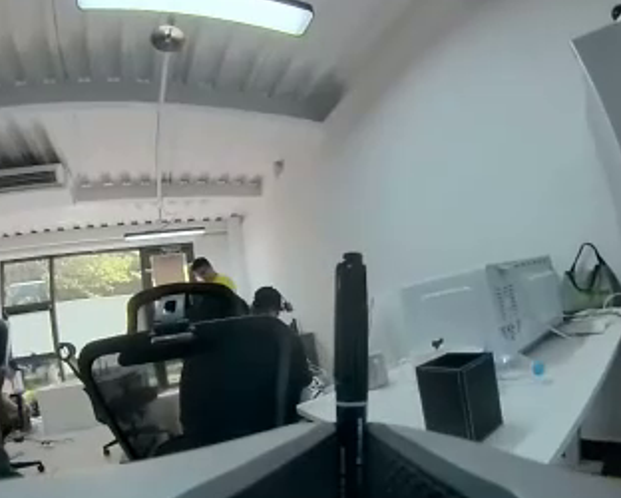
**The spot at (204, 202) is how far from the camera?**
441 cm from the camera.

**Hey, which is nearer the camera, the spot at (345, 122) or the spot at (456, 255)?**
The nearer one is the spot at (456, 255).

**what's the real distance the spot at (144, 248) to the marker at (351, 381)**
I'd say 526 cm.

